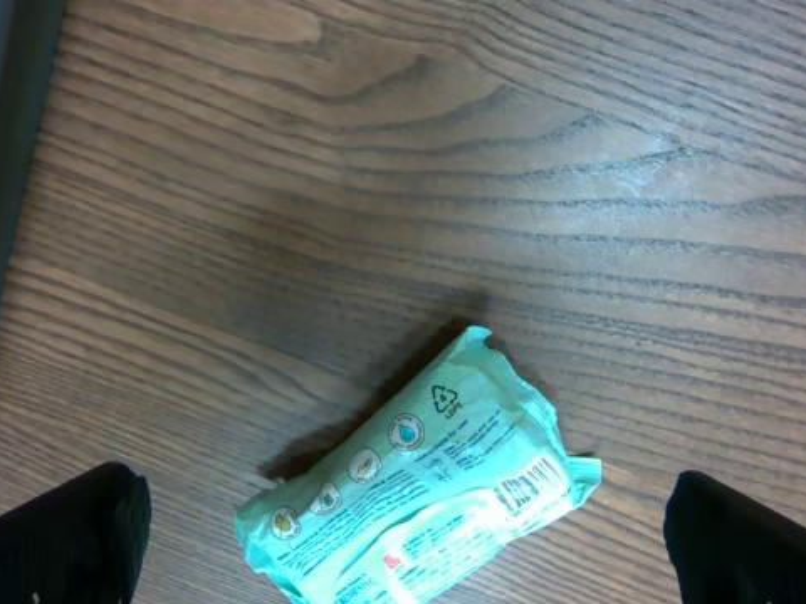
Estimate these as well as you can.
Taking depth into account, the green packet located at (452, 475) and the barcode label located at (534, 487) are 3 cm apart.
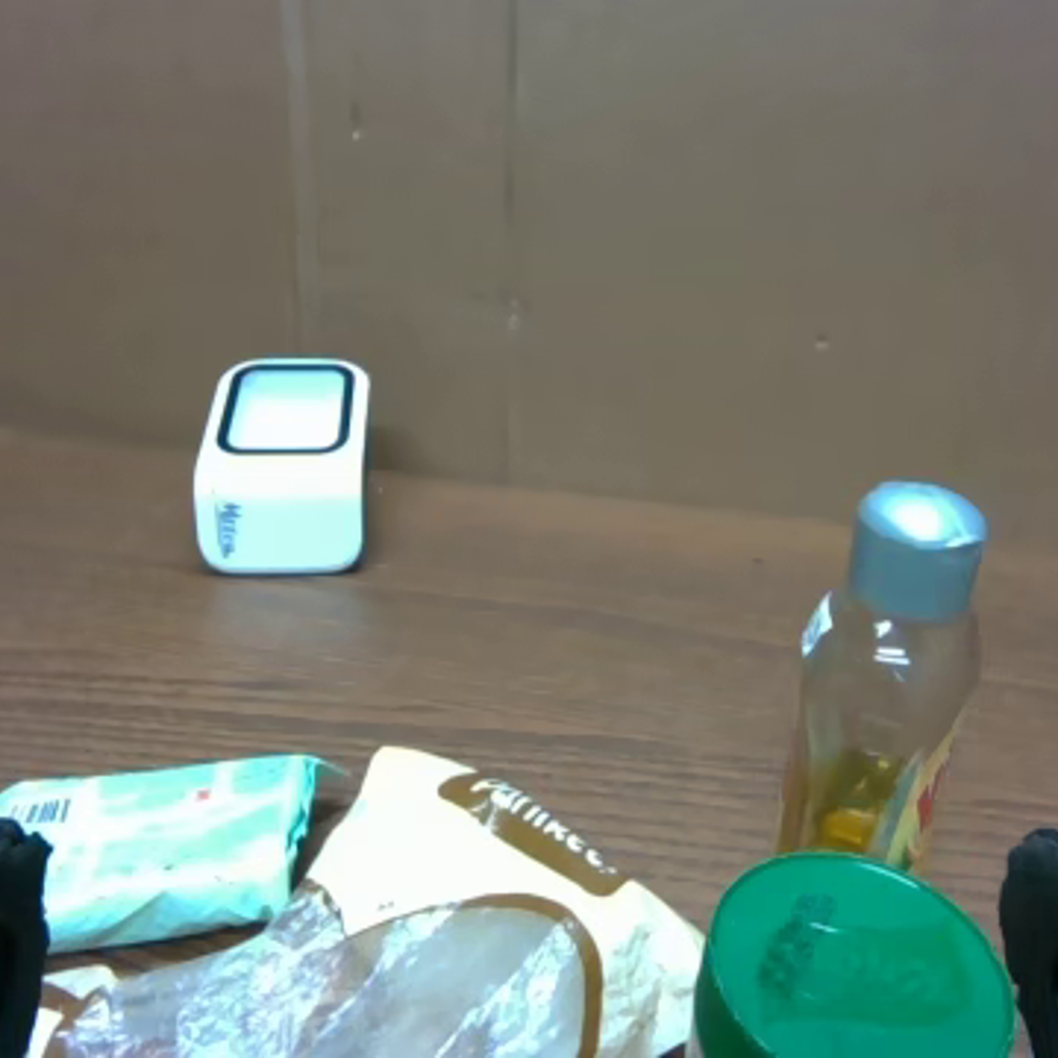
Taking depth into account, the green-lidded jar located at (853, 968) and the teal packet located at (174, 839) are 22 cm apart.
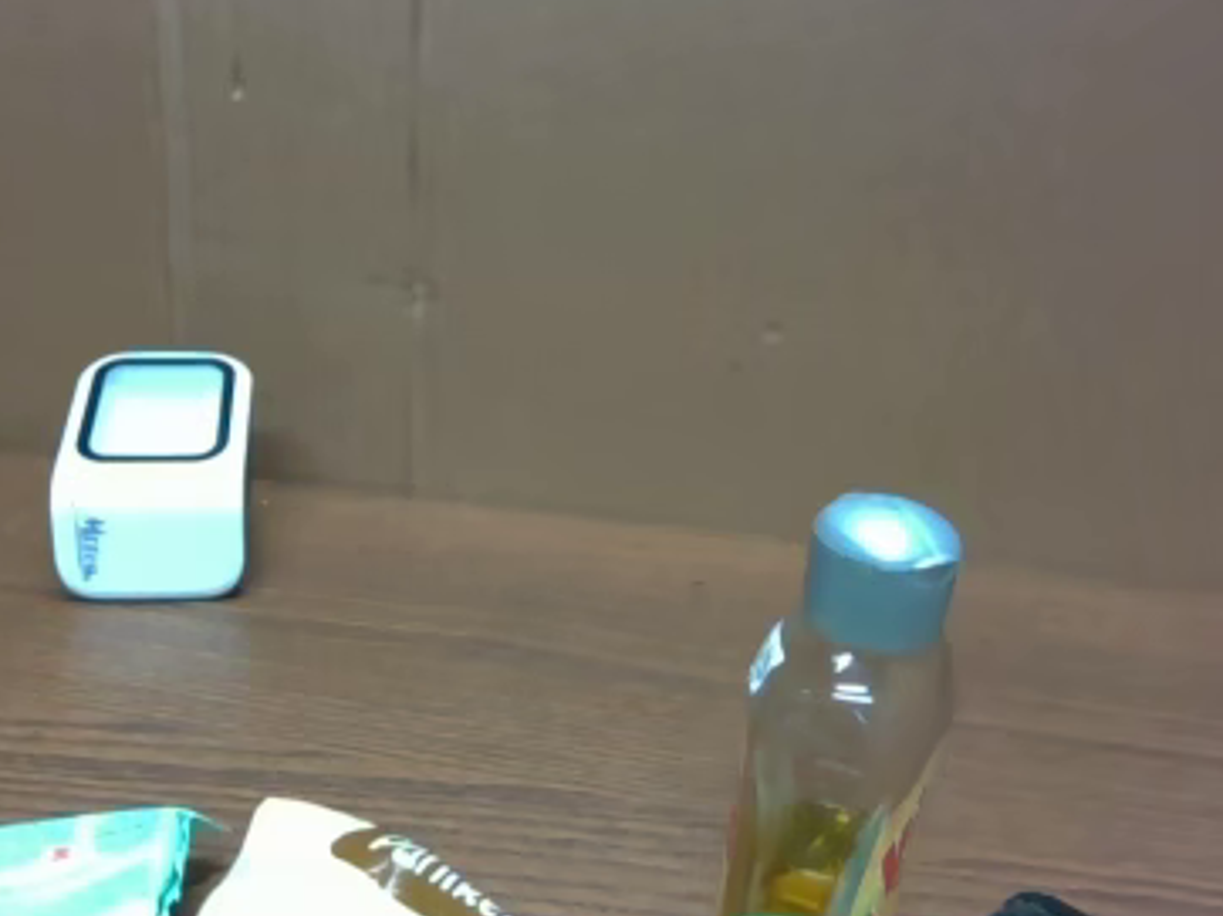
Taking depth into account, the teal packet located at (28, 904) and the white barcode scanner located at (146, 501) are 23 cm apart.
